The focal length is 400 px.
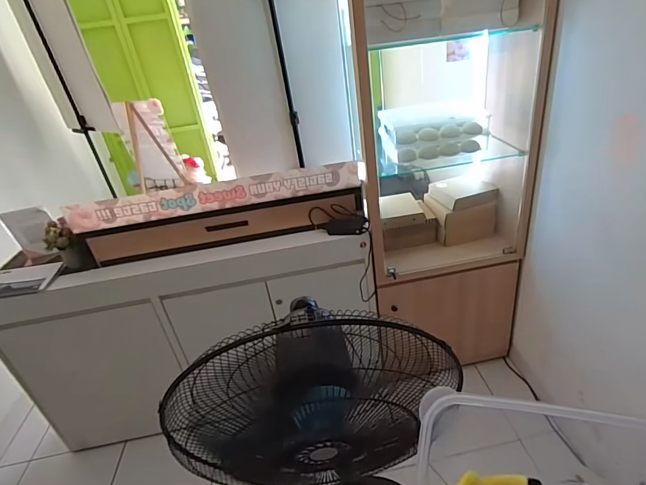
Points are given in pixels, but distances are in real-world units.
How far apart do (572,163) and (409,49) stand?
1345 mm

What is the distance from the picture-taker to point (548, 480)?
132.2 centimetres

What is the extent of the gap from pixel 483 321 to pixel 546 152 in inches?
29.38

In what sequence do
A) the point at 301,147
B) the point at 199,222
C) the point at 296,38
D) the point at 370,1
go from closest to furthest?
the point at 370,1, the point at 199,222, the point at 296,38, the point at 301,147

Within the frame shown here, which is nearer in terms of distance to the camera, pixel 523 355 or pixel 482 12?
pixel 482 12

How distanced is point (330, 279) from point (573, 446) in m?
1.09

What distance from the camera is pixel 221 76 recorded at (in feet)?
6.01

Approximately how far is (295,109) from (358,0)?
0.76 meters

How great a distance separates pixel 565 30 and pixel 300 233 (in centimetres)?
105.1

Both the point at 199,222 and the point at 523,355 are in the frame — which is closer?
the point at 199,222

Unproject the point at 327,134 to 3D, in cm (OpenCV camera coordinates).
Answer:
(2.6, -50.7, 187.7)

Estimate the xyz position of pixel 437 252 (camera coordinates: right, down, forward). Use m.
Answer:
(0.481, 0.044, 1.644)

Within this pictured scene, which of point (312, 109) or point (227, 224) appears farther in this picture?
point (312, 109)

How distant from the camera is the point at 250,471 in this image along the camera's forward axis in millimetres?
727

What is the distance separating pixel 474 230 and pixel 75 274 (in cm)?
152.8

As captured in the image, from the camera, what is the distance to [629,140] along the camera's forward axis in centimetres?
98.7

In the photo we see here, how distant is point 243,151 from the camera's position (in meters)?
2.07

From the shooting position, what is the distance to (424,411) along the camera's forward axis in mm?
319

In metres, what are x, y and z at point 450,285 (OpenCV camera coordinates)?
(0.508, 0.171, 1.558)

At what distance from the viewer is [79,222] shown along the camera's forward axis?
137.7 centimetres

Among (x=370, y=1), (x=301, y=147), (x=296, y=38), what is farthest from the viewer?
(x=301, y=147)

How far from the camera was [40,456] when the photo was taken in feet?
6.12

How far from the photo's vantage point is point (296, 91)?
1754 mm
